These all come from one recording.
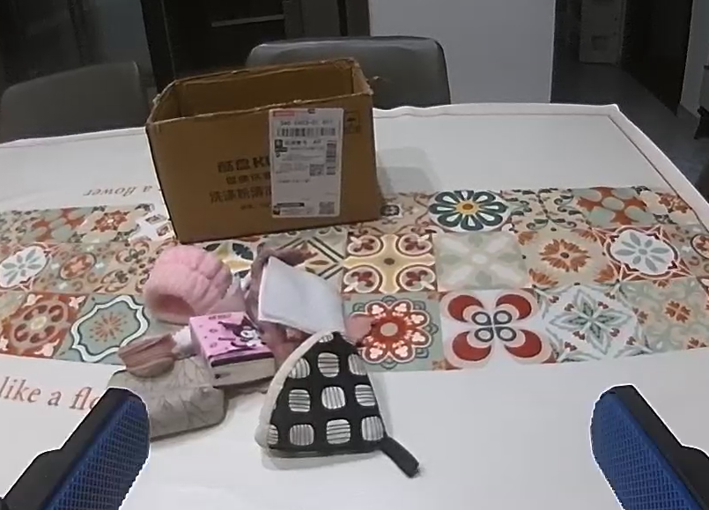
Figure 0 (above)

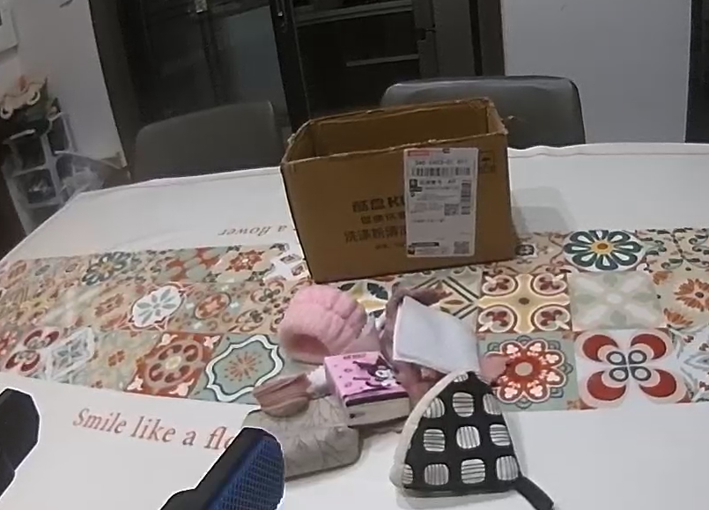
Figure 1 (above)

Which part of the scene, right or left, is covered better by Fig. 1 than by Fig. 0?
left
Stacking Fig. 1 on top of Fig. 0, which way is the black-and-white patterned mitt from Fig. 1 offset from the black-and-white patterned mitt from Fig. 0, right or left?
right
